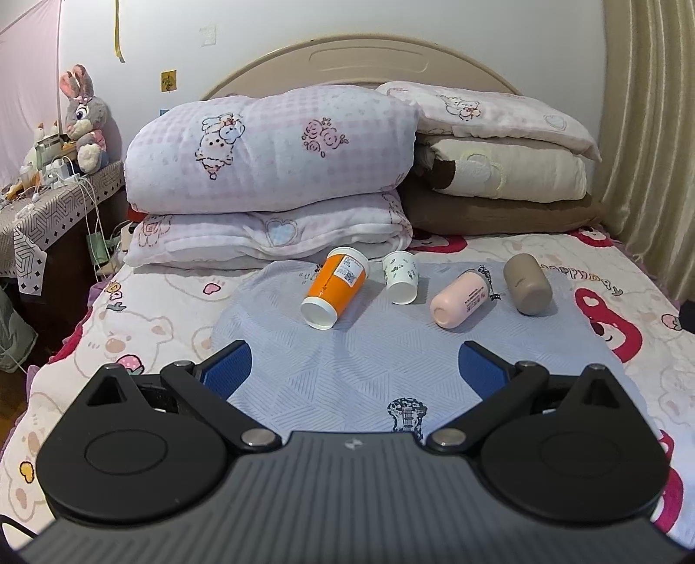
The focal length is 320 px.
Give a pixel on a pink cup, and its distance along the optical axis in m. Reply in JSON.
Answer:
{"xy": [460, 299], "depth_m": 0.497}

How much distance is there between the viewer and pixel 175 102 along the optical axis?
1057mm

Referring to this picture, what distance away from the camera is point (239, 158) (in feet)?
1.89

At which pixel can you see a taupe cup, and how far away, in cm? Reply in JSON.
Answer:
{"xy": [527, 284], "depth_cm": 50.9}

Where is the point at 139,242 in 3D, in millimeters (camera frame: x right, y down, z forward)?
(-483, -60, 622)

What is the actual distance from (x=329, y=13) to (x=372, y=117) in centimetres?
72.0

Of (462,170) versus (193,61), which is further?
(193,61)

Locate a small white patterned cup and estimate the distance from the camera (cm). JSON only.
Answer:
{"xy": [401, 277], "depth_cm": 55.5}

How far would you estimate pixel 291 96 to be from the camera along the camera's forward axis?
2.061 feet

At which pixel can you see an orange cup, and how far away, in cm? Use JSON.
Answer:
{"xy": [334, 288], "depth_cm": 52.0}

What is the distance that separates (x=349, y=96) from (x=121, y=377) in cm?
67.2

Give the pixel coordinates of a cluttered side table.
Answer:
(47, 203)

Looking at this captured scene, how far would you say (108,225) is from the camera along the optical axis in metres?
1.10

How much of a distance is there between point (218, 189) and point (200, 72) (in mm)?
809

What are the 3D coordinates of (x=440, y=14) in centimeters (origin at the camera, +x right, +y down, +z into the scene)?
(33.2, -94.9, 89.8)

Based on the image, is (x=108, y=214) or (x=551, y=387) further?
(x=108, y=214)

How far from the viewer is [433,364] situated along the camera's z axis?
1.492 ft

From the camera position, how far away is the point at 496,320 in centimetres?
52.6

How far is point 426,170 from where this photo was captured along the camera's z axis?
2.509 feet

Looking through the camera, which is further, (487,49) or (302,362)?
(487,49)

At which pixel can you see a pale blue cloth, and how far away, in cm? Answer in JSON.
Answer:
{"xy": [356, 364], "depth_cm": 45.7}

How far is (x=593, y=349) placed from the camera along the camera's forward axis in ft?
1.44

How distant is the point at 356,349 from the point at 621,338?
0.54m
